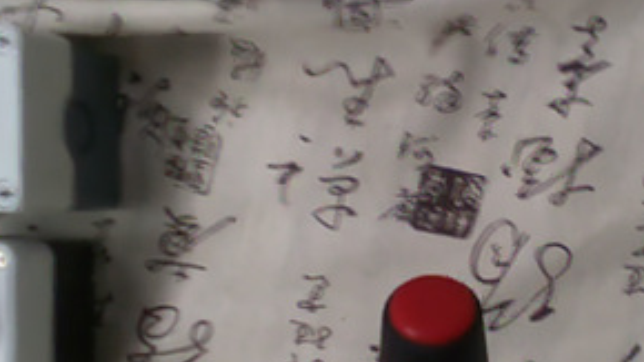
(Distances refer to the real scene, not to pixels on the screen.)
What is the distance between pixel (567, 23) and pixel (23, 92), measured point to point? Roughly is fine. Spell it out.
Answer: twenty-three centimetres
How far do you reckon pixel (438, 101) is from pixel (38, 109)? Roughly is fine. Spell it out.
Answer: seventeen centimetres
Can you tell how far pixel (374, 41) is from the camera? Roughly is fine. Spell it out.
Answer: forty-six centimetres
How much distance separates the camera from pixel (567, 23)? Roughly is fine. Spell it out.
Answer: forty-three centimetres
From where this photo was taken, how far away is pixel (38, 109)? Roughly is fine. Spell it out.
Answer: forty-three centimetres
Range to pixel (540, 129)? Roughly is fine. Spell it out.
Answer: forty-four centimetres
